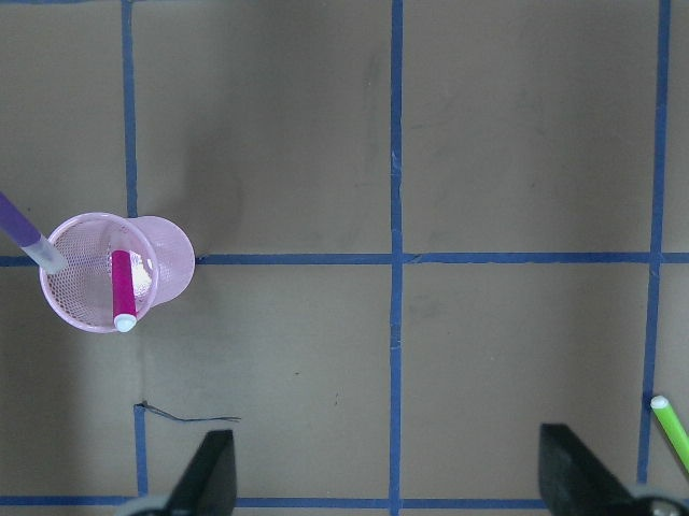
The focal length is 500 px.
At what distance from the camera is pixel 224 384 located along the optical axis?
18.84 inches

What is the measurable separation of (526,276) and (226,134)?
0.30 metres

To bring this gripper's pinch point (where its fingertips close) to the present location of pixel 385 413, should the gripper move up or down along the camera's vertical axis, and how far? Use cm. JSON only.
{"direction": "down", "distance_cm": 9.1}

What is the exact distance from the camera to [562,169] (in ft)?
1.49

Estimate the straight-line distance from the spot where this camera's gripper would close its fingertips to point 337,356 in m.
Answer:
0.32

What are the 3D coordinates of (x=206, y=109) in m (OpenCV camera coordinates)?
(-0.128, -0.136, 0.455)

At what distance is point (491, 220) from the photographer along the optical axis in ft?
1.51

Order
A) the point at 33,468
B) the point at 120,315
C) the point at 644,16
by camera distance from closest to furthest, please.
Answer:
the point at 120,315, the point at 644,16, the point at 33,468

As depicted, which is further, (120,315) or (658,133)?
(658,133)

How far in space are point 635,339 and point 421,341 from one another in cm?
19.9

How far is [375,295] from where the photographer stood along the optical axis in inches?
18.41

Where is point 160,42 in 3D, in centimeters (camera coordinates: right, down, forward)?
(-16.7, -19.5, 45.0)

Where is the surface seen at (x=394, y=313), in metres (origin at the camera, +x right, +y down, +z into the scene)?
(0.045, 0.052, 0.469)

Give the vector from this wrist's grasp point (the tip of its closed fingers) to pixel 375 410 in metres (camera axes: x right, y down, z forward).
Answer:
(0.015, 0.088, 0.318)

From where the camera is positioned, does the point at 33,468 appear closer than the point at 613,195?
No

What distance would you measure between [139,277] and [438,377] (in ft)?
0.94

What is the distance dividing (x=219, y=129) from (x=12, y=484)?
16.01 inches

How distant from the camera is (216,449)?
5.17 inches

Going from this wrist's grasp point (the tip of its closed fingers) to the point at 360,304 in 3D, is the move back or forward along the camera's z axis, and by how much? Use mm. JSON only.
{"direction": "forward", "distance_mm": 309}

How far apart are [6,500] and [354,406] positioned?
0.36 metres

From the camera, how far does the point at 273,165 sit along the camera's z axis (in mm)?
458

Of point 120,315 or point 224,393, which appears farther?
point 224,393

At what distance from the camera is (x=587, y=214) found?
0.46 meters

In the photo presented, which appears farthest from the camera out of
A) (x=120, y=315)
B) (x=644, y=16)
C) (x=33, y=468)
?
(x=33, y=468)

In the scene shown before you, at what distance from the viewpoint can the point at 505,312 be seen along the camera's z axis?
46.7 cm

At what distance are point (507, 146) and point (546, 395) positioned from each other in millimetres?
236

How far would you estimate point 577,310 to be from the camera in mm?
465
